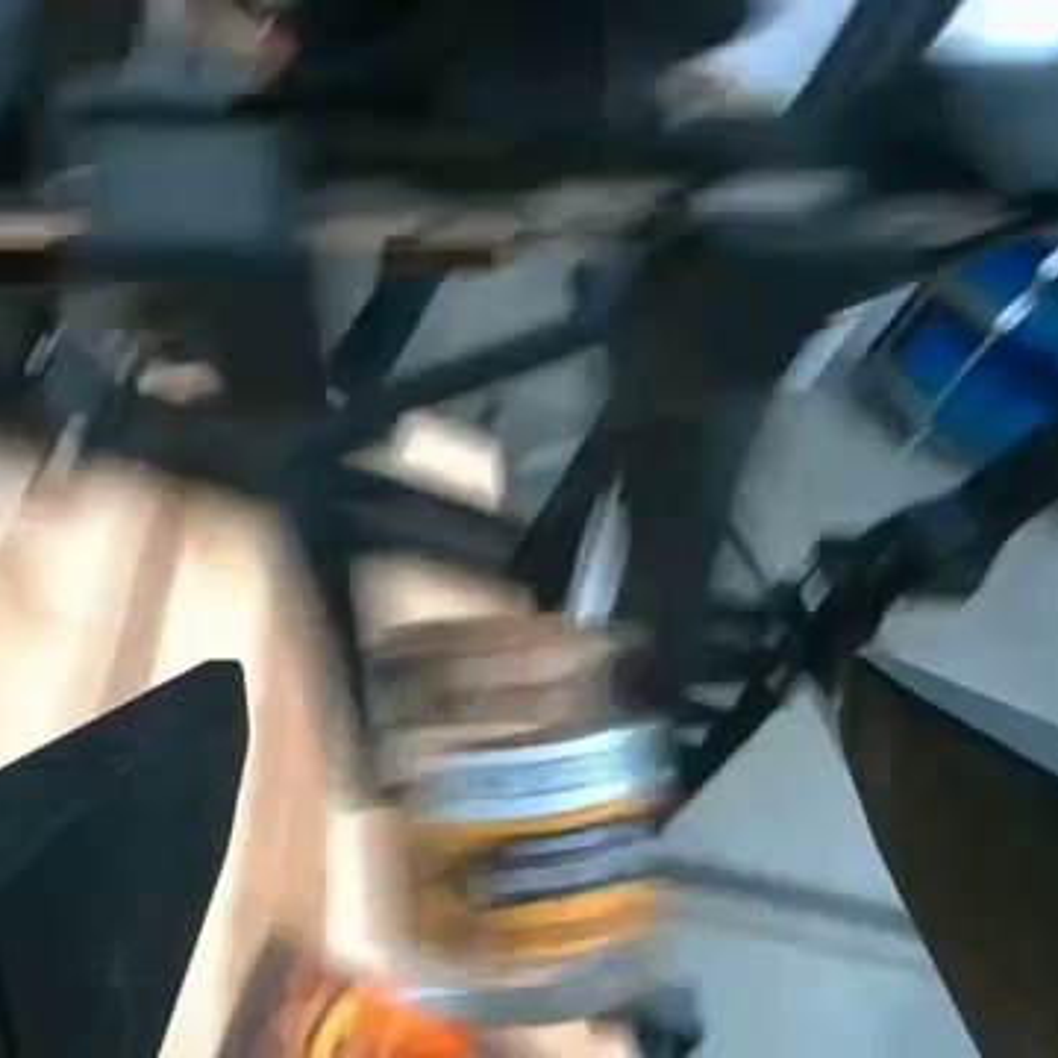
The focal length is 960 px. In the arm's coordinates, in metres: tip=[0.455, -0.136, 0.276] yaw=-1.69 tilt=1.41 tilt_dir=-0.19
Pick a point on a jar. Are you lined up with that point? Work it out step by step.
Jar: at (512, 780)
Where the gripper would land if lowered straight down: (460, 853)
Offset right in the image ~ 0.003 m
Offset up in the image ~ 0.006 m
Image right, in the arm's axes = (cos(yaw), sin(yaw)) = (cos(-1.69), sin(-1.69)) = (-0.119, -0.993)
Image up, in the arm's axes = (-sin(yaw), cos(yaw)) = (0.993, -0.119)
Move = offset right * image right + offset up * image up = 0.003 * (-0.119, -0.993) + 0.006 * (0.993, -0.119) = (0.006, -0.004) m
Target = tip + move = (0.455, -0.136) + (0.006, -0.004) = (0.461, -0.140) m
Length of the move = sqrt(0.006**2 + (-0.004)**2) = 0.007 m
Lined up (within 0.02 m)? 0.007 < 0.02, so yes
